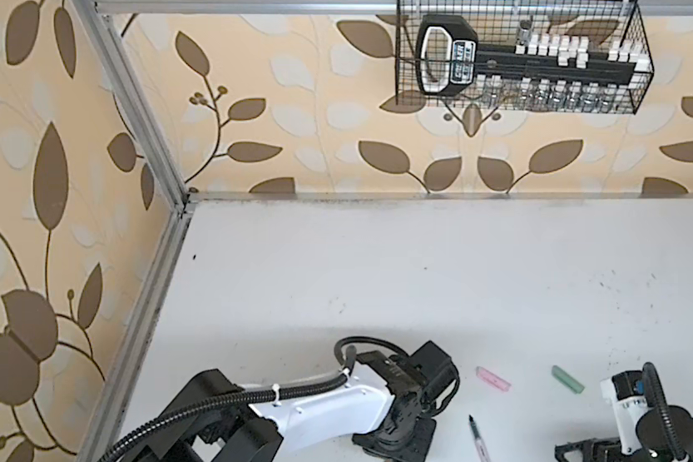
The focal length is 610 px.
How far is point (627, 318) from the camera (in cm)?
105.4
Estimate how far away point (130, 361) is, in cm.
103.2
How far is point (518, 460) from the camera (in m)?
0.877
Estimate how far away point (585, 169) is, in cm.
120.0
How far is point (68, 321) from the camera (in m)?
0.925
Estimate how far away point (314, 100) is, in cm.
108.7
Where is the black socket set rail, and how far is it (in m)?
(450, 57), 0.847 m
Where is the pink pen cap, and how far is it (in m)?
(490, 377), 0.966 m
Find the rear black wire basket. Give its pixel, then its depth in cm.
(468, 41), 82.5 cm
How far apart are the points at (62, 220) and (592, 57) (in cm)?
79.4
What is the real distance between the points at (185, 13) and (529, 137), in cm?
62.0
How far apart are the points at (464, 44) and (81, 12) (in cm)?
59.2
